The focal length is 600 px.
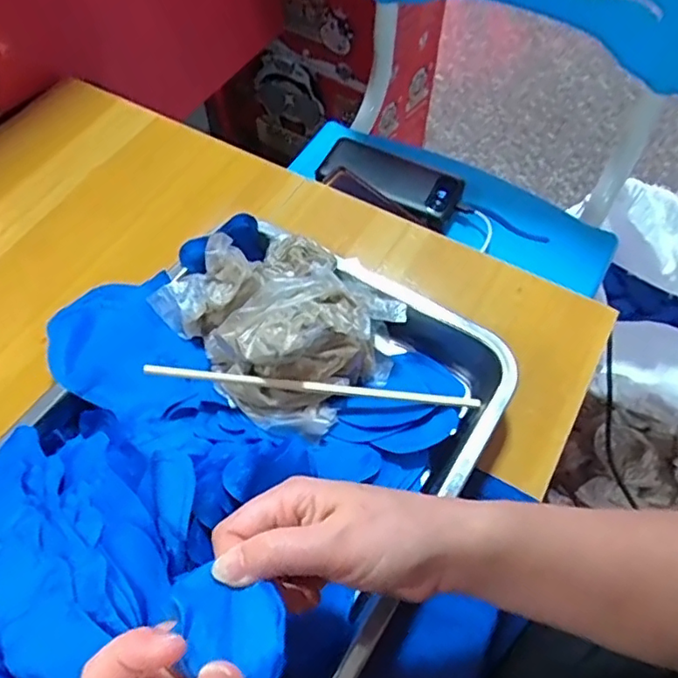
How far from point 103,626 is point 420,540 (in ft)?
0.56

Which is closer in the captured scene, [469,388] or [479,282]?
[469,388]

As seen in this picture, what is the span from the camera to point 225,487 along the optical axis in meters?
0.34

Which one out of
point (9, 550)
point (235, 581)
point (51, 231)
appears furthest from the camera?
point (51, 231)

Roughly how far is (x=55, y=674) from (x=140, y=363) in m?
0.20

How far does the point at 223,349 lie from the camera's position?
16.72 inches

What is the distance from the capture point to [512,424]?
17.81 inches

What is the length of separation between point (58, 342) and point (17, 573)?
6.56 inches

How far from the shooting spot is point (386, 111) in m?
1.34

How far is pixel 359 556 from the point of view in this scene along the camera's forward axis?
25.7 centimetres

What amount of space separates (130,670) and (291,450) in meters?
0.18

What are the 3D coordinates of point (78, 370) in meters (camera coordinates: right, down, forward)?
(-0.186, 0.023, 0.429)

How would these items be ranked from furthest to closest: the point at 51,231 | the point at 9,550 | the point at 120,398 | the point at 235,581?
the point at 51,231
the point at 120,398
the point at 9,550
the point at 235,581

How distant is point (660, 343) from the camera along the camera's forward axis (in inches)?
38.57

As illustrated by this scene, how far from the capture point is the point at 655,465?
861 millimetres

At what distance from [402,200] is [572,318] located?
0.884 ft

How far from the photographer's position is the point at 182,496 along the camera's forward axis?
315 millimetres

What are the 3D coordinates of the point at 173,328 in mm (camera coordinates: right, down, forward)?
(-125, -8, 456)

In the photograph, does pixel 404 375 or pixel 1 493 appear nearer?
pixel 1 493

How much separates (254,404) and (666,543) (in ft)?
0.82

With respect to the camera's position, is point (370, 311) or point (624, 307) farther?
point (624, 307)

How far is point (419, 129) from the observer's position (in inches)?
63.93

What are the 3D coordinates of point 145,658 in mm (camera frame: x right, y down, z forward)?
(-68, 112, 210)
